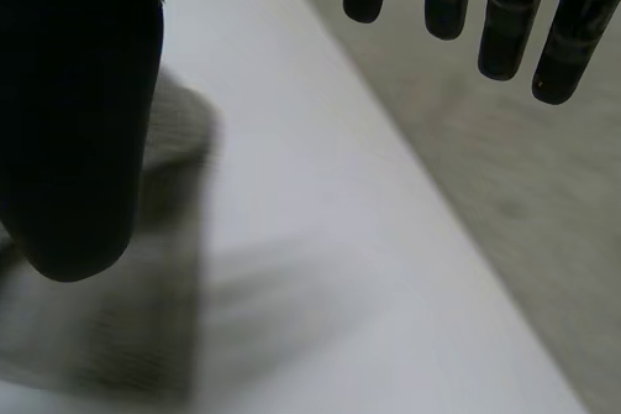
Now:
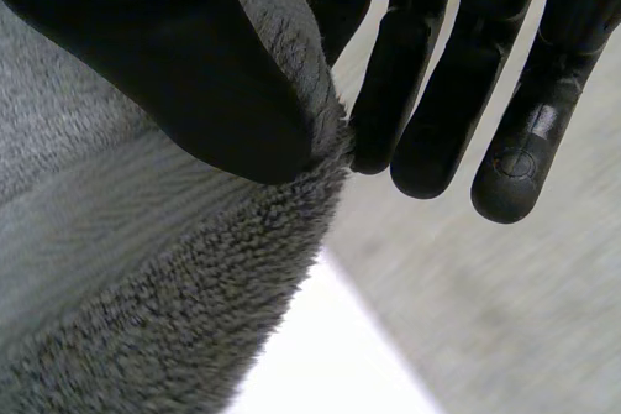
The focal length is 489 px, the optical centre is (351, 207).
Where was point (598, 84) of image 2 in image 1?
out of view
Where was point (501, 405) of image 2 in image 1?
out of view
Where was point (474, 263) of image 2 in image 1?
out of view
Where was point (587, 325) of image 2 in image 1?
out of view
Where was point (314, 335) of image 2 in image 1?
[449, 301]
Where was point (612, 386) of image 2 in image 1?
out of view
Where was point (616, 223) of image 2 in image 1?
out of view
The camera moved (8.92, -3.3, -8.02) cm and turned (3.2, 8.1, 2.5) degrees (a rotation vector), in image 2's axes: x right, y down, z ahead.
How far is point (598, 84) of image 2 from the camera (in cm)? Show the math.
Match in image 1: out of view, so can't triangulate
Estimated depth ≈ 60.4 cm
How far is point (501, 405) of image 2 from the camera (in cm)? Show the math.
Match in image 1: out of view, so can't triangulate
Estimated depth ≈ 68.8 cm
